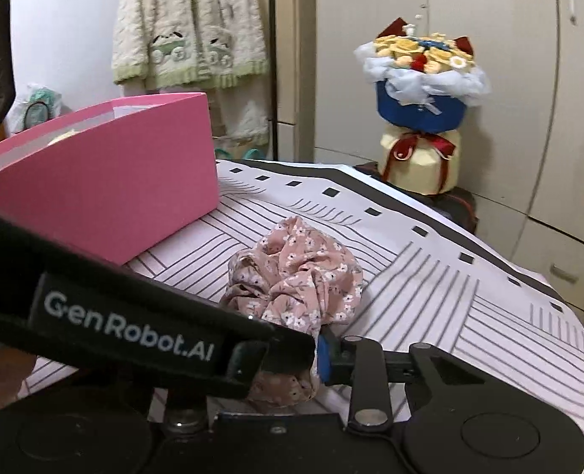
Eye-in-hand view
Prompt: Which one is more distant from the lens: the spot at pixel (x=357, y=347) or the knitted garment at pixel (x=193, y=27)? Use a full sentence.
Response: Out of the spot at pixel (x=357, y=347) and the knitted garment at pixel (x=193, y=27), the one further from the camera is the knitted garment at pixel (x=193, y=27).

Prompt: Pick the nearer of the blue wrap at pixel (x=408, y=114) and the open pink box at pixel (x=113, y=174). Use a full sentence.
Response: Between the blue wrap at pixel (x=408, y=114) and the open pink box at pixel (x=113, y=174), the one more in the foreground is the open pink box.

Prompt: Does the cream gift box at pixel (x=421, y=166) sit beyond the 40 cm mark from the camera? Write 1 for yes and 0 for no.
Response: 1

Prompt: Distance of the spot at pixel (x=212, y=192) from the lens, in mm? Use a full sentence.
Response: In this image, the depth of the spot at pixel (x=212, y=192) is roughly 286 mm.

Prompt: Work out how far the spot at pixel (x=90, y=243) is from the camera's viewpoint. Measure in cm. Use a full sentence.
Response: The spot at pixel (x=90, y=243) is at a depth of 19.3 cm.

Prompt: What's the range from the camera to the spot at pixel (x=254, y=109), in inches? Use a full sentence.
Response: In camera coordinates, the spot at pixel (x=254, y=109) has a depth of 46.9 in.

